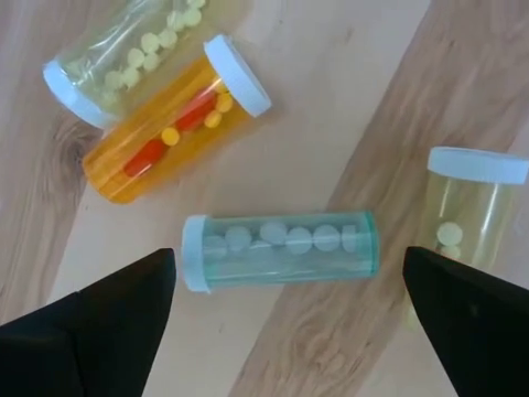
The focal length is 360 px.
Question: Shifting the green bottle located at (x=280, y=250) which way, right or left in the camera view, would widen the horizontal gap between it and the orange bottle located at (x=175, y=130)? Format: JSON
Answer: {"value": "right"}

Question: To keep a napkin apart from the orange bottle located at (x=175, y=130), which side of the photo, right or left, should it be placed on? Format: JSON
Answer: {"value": "right"}

